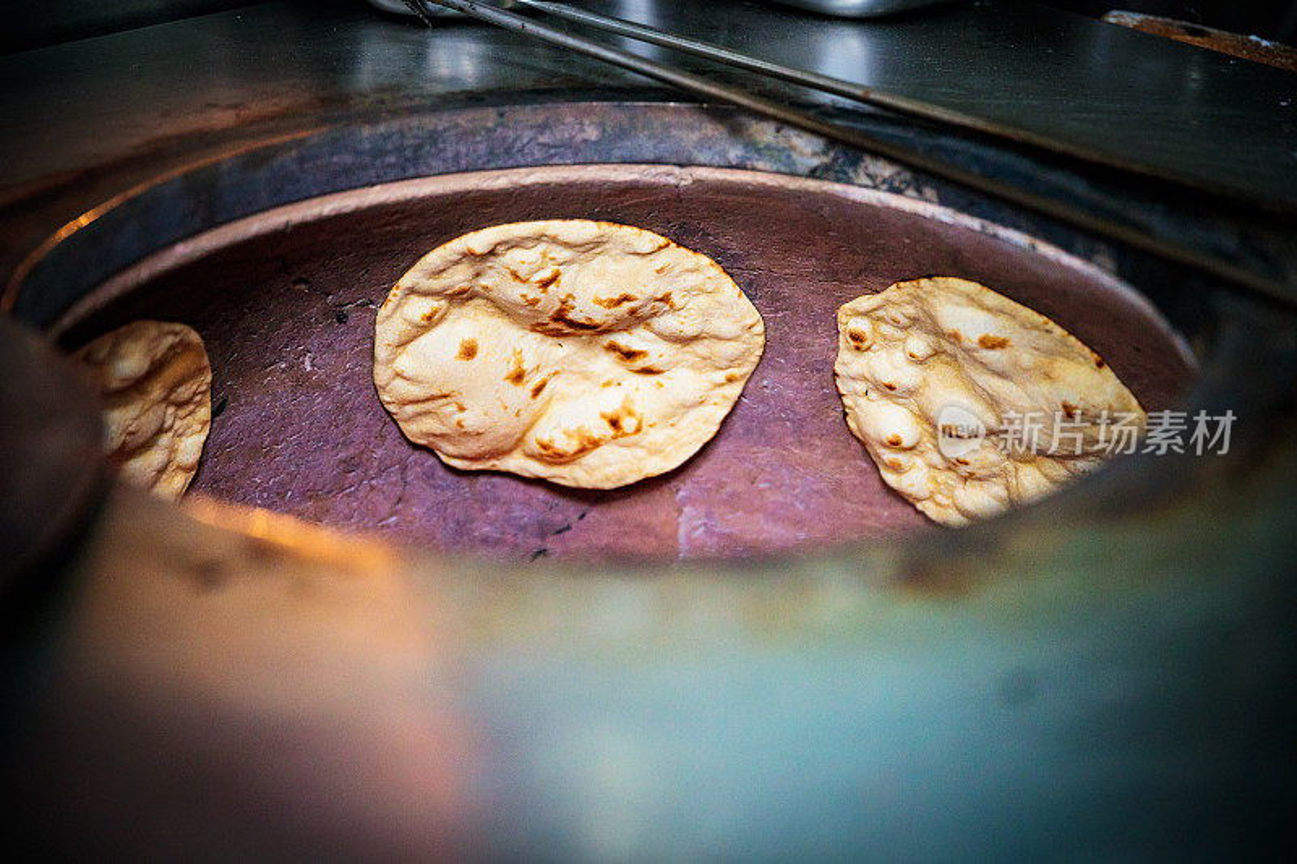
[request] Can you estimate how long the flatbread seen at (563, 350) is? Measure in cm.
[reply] 19.5
